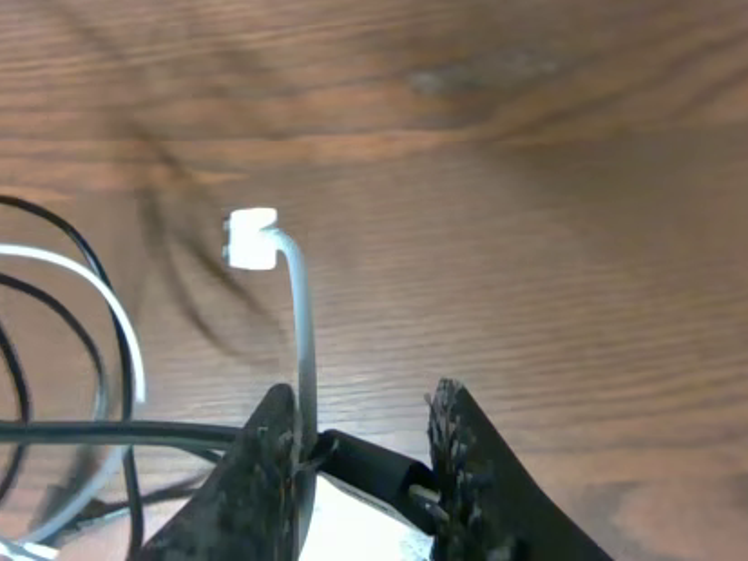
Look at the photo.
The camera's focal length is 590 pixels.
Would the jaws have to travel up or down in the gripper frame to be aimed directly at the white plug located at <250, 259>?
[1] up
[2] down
2
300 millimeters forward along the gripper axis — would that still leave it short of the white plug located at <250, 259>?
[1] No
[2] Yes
1
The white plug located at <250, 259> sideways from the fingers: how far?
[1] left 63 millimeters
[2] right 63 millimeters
1
